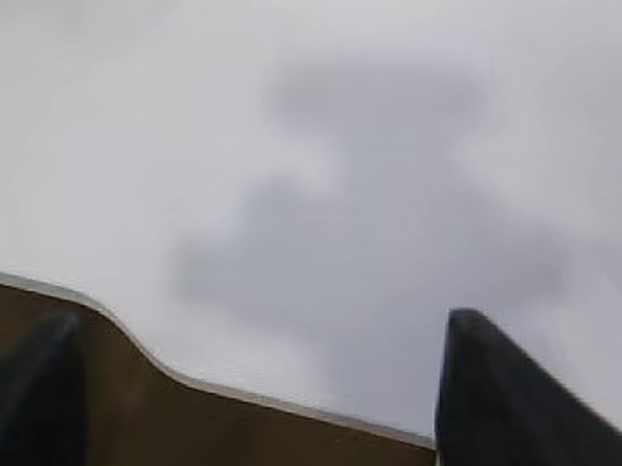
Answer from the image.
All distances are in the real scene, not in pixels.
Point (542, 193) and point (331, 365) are 14 cm apart.
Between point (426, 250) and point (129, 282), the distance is 14 cm.
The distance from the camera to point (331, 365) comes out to 40 cm.
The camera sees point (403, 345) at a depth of 41 cm.
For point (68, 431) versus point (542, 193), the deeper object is point (542, 193).
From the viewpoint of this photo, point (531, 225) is 44 cm away.
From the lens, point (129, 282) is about 40 cm away.
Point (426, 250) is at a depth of 43 cm.
